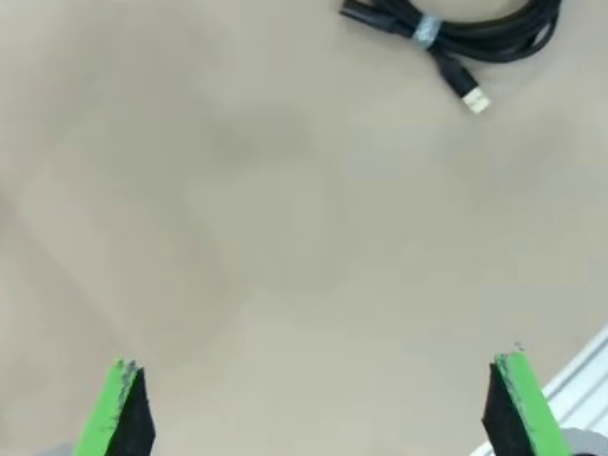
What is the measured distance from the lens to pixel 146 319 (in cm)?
33.1

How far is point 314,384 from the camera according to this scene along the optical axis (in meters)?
0.34

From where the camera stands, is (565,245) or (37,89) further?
(565,245)

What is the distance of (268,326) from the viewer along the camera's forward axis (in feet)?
1.11

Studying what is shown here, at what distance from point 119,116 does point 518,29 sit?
0.762 ft

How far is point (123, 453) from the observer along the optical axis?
116mm

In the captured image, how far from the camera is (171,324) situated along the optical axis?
13.09 inches

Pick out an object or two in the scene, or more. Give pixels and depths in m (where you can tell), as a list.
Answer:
- loose plug (473, 96): 0.335 m
- pale tie (424, 29)

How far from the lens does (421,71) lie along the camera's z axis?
0.34 m

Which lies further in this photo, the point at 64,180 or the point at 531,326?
the point at 531,326

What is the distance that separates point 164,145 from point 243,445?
17.8 cm

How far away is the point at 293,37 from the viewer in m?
0.33

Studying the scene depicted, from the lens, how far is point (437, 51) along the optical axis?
12.90 inches

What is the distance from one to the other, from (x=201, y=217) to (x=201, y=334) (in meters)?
0.07

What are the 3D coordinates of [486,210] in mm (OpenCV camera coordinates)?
(107, -10, 346)

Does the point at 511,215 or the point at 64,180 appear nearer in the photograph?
the point at 64,180

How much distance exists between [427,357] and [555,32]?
216 millimetres

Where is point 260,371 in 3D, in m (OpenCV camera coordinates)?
(-0.025, 0.082, 0.339)
